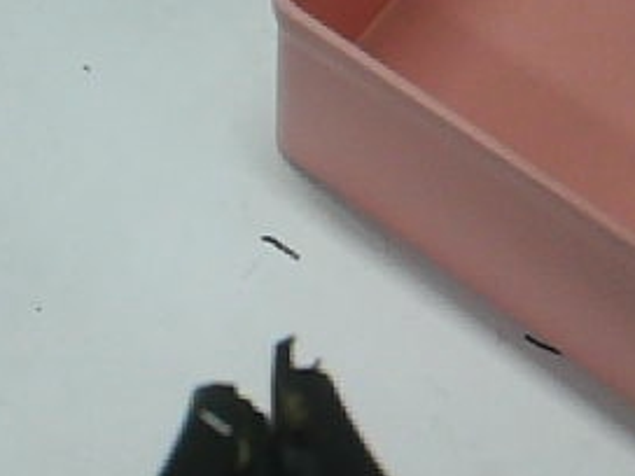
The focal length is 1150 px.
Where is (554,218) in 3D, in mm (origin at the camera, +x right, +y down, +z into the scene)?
(66, -6, 330)

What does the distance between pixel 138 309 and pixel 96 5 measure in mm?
125

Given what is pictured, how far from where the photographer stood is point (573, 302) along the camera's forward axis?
1.203 ft

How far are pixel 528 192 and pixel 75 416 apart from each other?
16.3cm

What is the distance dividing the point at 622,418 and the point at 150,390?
0.159 m

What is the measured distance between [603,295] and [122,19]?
20.8 centimetres

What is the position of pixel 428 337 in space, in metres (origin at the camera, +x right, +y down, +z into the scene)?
(0.038, 0.034, 0.404)

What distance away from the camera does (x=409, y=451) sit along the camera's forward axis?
388 mm

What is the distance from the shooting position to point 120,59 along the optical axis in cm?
43.0

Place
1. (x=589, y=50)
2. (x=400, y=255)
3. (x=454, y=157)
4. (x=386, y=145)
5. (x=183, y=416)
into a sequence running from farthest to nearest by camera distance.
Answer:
1. (x=589, y=50)
2. (x=400, y=255)
3. (x=183, y=416)
4. (x=386, y=145)
5. (x=454, y=157)

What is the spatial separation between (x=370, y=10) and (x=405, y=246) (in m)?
0.091

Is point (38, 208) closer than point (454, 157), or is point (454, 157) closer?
point (454, 157)

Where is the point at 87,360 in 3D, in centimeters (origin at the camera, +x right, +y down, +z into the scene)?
(-7.7, 4.1, 38.3)

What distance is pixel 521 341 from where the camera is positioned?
1.338ft

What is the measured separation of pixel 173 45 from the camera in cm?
43.6

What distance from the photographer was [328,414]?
10.5 centimetres

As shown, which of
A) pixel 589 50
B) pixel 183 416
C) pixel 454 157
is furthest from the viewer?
pixel 589 50

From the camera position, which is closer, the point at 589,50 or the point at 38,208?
the point at 38,208

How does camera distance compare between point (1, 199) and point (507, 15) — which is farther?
point (507, 15)

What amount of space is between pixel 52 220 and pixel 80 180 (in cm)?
1.8

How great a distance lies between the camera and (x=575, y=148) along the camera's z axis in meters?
0.437

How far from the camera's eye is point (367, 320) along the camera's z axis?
403 millimetres

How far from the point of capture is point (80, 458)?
1.217 ft
